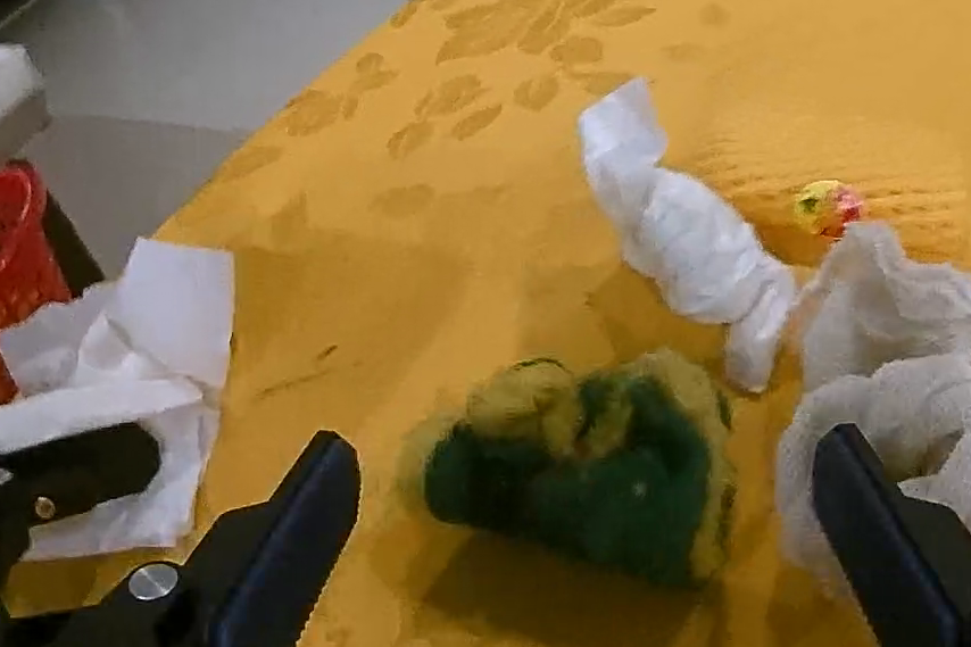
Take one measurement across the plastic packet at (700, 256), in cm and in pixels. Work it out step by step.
Physical size: about 7.4 cm
Opposite edges: (586, 108), (774, 352)
Apparent size = sqrt((774 - 586)^2 + (352 - 108)^2) = 308 px
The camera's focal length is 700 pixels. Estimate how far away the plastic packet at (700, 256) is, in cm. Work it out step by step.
Distance = focal length * physical size / apparent size = 700 * 7.4 / 308 = 16.8 cm
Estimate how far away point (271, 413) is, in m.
0.168
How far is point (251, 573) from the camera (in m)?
0.073
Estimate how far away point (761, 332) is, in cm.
15.9
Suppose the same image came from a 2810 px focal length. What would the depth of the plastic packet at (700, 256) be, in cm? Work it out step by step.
Distance = focal length * physical size / apparent size = 2810 * 7.4 / 308 = 67.5 cm
